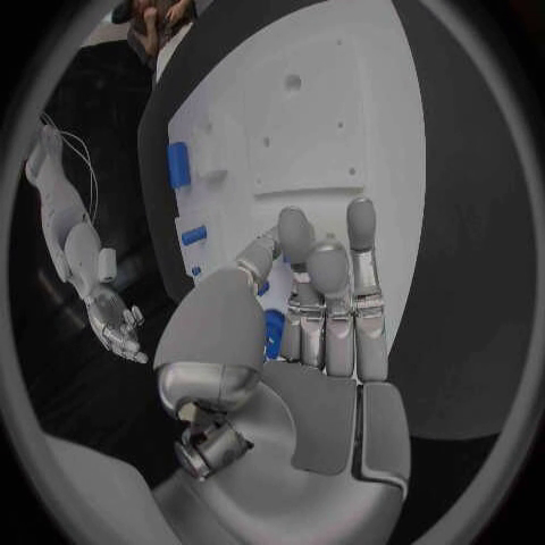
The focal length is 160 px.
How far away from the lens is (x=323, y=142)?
102 millimetres

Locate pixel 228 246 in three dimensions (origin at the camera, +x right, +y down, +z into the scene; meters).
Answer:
(-0.065, -0.028, 0.213)

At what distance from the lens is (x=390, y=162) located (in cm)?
8.5

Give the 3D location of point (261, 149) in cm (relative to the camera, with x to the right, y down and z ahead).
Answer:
(-1.2, -9.5, 13.1)

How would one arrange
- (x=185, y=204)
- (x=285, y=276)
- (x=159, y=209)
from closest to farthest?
(x=285, y=276) → (x=185, y=204) → (x=159, y=209)

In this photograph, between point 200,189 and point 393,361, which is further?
point 200,189

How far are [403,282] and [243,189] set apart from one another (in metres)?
0.181

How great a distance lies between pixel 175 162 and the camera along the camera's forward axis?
7.41 inches

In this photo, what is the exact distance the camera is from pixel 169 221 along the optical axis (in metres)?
0.334

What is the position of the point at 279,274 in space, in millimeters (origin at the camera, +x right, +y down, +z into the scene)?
(6, 2, 179)

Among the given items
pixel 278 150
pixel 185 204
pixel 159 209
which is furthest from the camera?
pixel 159 209

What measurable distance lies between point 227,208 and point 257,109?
0.342ft

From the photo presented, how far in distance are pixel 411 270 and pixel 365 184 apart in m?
0.071

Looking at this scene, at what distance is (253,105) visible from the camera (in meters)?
0.119

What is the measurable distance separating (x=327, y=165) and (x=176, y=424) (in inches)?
32.29

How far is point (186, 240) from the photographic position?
0.190 meters

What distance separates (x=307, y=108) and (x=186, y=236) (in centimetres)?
18.6

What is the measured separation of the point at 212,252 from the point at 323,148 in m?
0.186

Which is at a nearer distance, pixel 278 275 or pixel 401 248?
pixel 401 248

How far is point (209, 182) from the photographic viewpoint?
19.6cm

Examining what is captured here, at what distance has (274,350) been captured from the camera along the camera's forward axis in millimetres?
206

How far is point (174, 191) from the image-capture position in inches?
10.76
